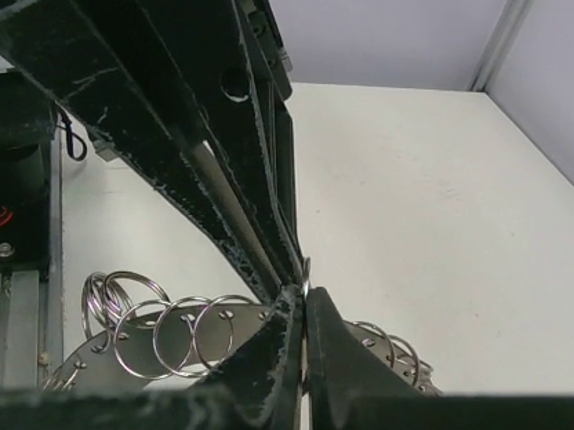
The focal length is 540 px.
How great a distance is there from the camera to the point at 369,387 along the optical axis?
0.262ft

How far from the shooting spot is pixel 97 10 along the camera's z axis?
12.4cm

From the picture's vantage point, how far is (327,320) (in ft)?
0.38

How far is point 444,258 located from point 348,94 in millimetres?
352

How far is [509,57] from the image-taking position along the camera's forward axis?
36.97 inches

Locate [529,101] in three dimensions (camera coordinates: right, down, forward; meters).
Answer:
(0.412, -0.193, 0.899)

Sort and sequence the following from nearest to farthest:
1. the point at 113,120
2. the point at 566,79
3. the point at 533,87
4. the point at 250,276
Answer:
the point at 113,120 < the point at 250,276 < the point at 566,79 < the point at 533,87

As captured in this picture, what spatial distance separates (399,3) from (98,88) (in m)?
0.82

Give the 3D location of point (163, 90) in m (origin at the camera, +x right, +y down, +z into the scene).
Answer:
(-0.032, -0.032, 0.141)

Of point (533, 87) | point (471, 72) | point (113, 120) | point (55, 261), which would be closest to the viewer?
point (113, 120)

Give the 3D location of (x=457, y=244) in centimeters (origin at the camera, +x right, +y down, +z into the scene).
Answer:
(20.2, 3.5, 62.6)

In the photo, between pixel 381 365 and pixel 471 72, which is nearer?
pixel 381 365

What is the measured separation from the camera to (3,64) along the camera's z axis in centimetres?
43.7

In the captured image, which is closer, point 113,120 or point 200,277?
point 113,120

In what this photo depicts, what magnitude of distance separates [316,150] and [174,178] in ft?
1.87

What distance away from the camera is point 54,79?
0.13 meters

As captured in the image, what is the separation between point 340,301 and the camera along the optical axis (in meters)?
0.53

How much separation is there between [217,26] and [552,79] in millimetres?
865

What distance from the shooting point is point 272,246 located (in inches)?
6.40

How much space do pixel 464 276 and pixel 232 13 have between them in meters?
0.52

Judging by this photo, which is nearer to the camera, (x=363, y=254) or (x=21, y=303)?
(x=21, y=303)

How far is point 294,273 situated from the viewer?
0.17m

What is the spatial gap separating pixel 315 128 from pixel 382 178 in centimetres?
12.5
